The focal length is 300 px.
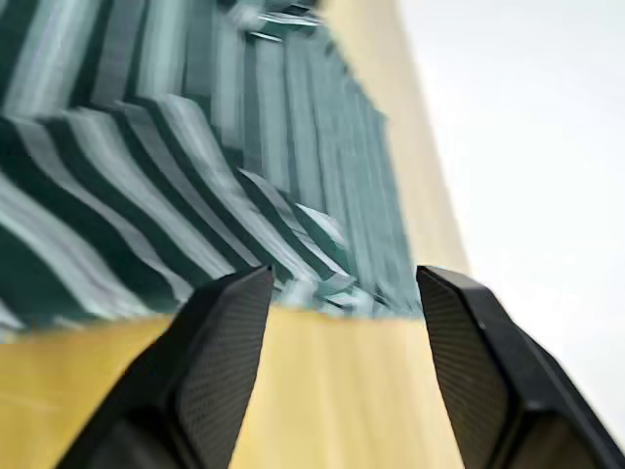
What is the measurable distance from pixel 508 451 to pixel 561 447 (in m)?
0.011

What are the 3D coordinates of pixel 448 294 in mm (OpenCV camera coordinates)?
(33, 11, 75)

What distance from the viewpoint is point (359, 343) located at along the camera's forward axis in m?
0.259

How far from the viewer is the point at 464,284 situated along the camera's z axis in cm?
7.6

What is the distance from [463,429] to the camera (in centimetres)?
6.9

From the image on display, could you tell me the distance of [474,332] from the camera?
0.063 metres

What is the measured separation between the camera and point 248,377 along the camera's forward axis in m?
0.080

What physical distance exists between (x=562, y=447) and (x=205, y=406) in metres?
0.064

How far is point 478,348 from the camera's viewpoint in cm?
6.2

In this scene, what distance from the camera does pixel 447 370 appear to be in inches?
3.02

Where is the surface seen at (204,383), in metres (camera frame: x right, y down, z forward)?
(-0.023, 0.026, 0.059)

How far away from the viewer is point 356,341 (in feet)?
0.845

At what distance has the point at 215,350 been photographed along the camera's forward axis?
0.203 ft

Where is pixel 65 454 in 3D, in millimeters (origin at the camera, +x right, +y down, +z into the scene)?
(-41, 33, 47)
